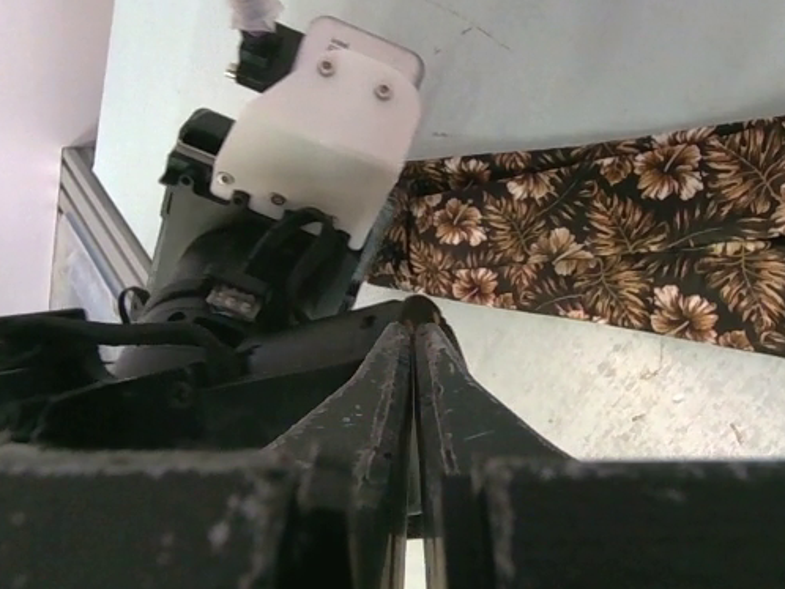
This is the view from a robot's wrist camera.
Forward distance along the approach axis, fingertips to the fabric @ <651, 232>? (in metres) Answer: around 0.074 meters
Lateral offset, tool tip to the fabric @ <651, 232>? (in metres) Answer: right by 0.083 meters
